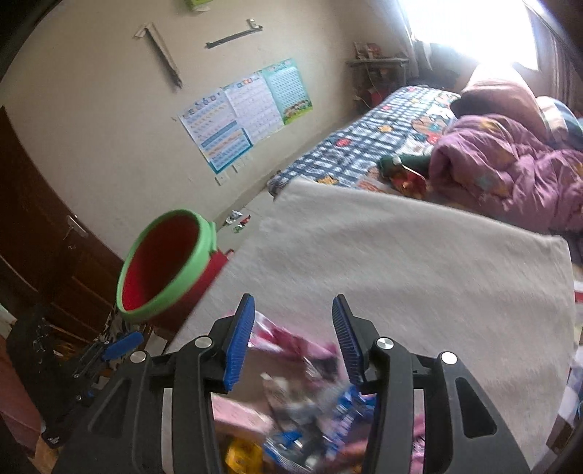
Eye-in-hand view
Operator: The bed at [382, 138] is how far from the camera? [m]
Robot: 1.02 m
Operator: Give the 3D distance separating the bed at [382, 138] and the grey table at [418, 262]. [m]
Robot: 1.03 m
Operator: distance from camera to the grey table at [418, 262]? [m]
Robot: 0.24 m
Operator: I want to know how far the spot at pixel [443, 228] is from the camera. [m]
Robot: 0.25 m
